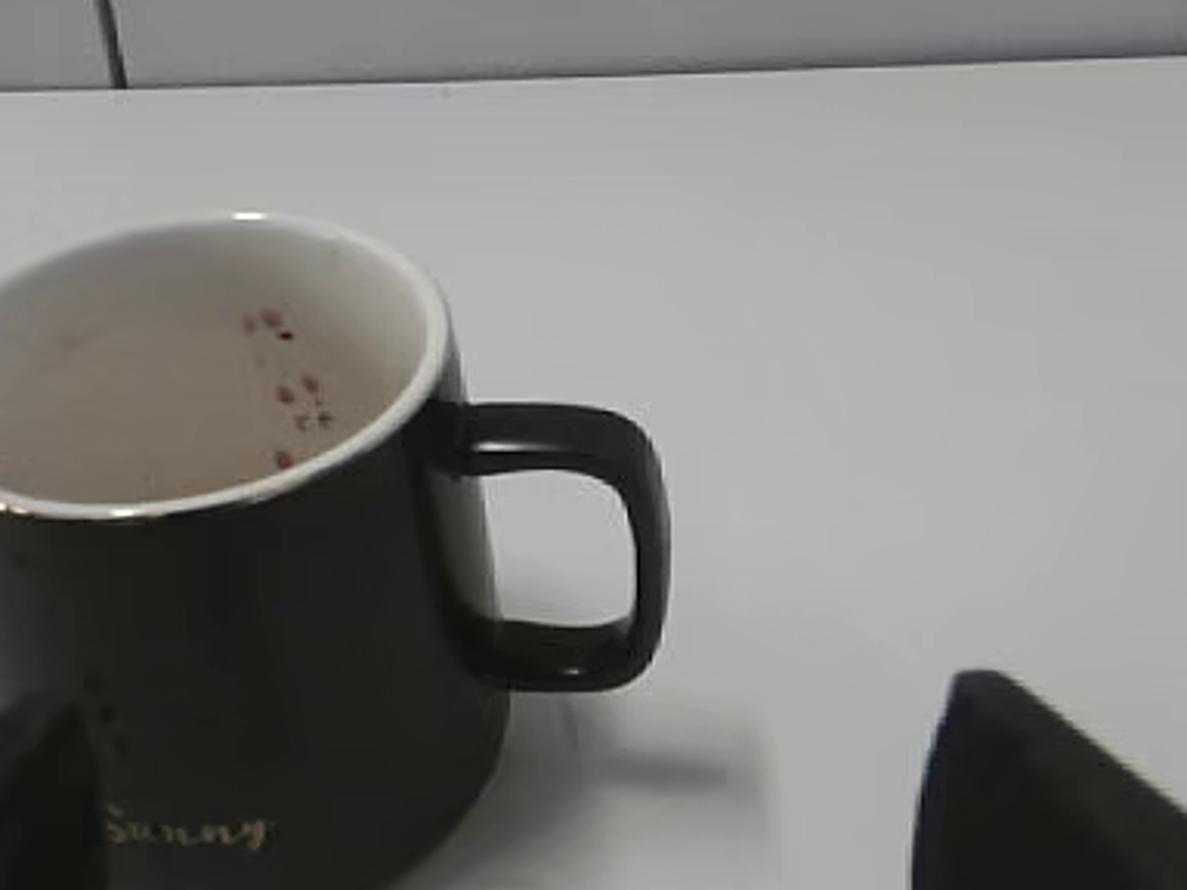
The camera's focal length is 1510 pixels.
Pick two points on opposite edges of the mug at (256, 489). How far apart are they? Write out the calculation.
Real size ≈ 11.2 cm
Edges: (95, 243), (466, 809)
Size in pixels = sqrt((466 - 95)^2 + (809 - 243)^2) = 677 px
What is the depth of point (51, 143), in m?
0.460
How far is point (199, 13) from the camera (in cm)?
47.8
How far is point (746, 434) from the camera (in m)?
0.343
